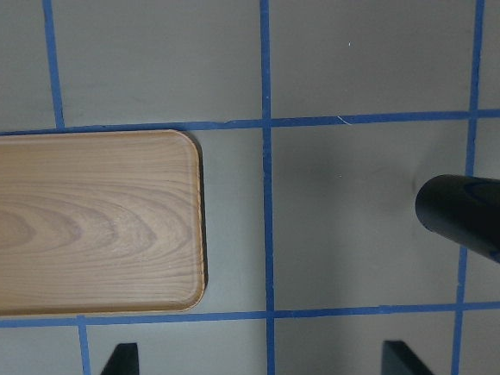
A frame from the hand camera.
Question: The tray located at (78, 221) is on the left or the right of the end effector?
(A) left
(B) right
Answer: A

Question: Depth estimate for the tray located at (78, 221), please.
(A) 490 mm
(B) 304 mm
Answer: A

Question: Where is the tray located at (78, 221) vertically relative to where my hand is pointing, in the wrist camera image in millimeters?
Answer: Up by 4 mm.

